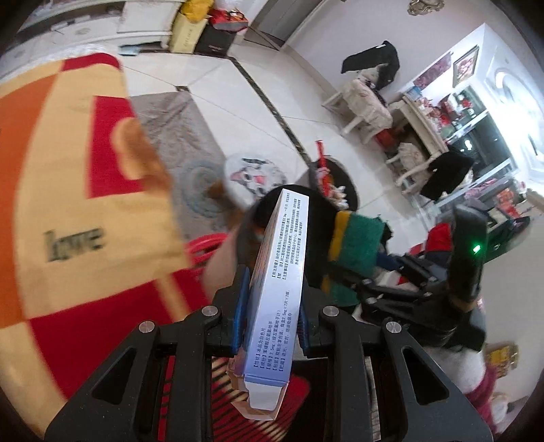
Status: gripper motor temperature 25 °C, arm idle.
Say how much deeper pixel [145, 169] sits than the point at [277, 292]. around 8.3cm
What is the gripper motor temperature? 25 °C
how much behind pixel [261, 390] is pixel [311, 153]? around 124.4cm
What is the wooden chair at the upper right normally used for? Sitting on
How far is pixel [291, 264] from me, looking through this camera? around 9.8cm
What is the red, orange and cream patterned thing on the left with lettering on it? It is a fabric cover, like a bedspread.
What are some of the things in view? Patterned bed cover, chair, desk, gripper, tiled floor
